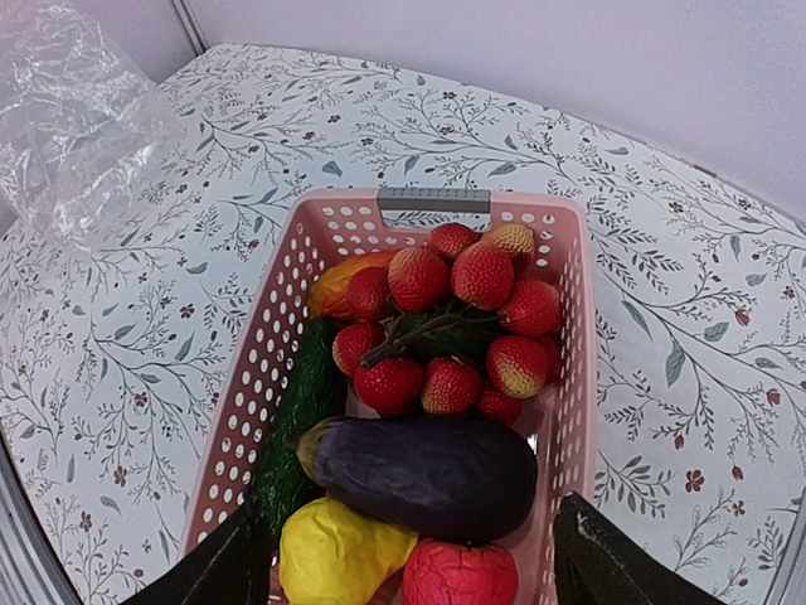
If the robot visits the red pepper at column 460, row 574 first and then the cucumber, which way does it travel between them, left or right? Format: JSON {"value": "left"}
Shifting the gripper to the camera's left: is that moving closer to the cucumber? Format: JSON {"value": "yes"}
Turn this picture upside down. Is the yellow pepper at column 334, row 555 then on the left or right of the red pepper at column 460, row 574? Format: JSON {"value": "right"}
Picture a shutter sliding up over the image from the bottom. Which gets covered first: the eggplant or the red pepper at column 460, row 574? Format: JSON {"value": "the red pepper"}
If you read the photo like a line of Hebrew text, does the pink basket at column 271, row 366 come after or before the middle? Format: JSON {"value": "after"}
